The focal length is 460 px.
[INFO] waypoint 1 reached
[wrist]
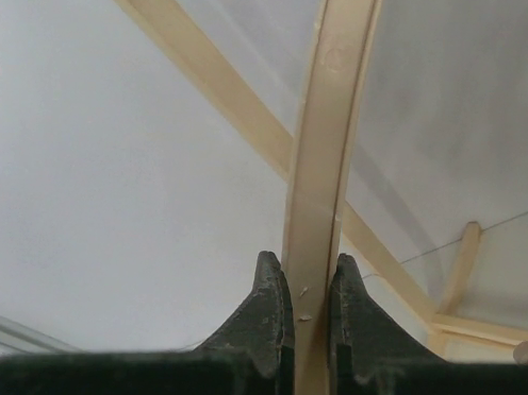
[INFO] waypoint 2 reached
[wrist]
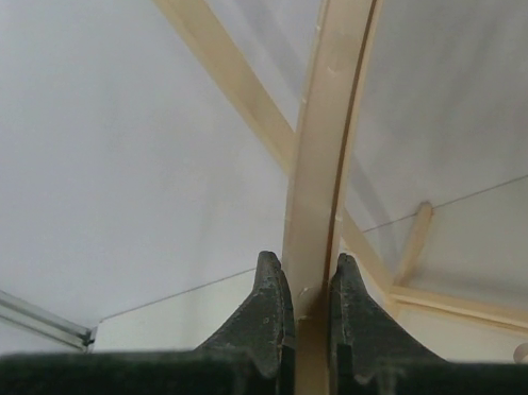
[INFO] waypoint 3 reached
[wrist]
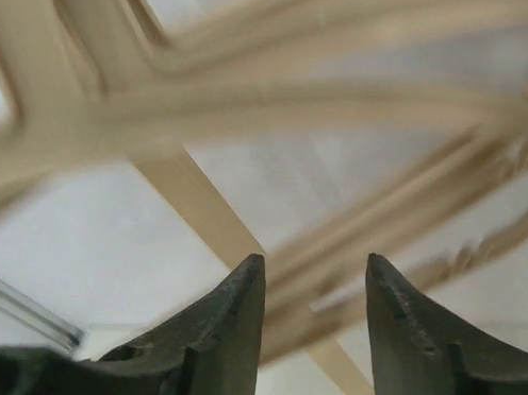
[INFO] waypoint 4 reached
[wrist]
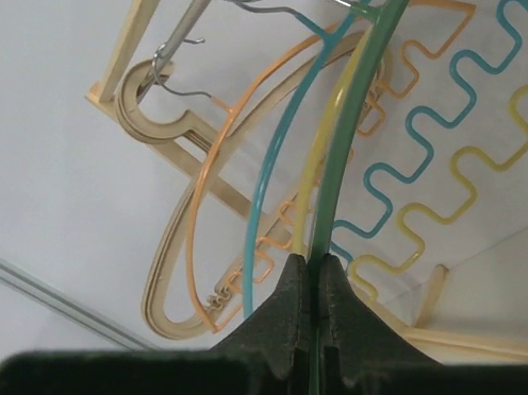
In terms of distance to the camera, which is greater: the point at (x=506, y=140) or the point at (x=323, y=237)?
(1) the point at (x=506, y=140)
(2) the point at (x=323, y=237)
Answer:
1
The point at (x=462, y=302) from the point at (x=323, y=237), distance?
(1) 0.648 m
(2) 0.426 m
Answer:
1
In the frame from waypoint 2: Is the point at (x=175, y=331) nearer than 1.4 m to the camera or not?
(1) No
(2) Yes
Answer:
2
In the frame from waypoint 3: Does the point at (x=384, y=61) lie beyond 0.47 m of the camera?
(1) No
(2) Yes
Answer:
1
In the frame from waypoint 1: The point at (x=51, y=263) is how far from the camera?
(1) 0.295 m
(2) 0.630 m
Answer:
2
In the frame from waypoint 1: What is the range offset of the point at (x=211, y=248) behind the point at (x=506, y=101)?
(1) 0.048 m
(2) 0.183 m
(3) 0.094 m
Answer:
2
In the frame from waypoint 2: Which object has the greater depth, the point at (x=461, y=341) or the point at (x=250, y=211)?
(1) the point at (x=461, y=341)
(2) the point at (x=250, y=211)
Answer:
2
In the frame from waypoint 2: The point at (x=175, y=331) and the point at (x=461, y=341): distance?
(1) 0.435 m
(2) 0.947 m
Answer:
1
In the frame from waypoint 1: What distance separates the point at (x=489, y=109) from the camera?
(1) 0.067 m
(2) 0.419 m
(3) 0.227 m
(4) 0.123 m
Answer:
2
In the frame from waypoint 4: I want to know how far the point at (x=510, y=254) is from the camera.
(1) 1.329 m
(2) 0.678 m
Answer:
2
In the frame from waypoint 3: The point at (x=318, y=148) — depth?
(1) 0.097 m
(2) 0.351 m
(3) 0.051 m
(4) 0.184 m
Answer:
2
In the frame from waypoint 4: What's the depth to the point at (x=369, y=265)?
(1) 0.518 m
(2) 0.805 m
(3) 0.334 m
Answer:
2
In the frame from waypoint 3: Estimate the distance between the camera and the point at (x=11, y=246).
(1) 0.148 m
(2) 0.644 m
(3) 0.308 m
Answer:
2
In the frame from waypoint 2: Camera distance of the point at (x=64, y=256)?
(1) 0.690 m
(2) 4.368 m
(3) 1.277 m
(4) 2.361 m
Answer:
1
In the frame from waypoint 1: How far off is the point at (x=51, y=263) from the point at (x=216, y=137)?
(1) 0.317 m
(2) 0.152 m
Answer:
1
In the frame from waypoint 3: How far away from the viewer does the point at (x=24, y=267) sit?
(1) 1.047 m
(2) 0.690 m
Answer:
2
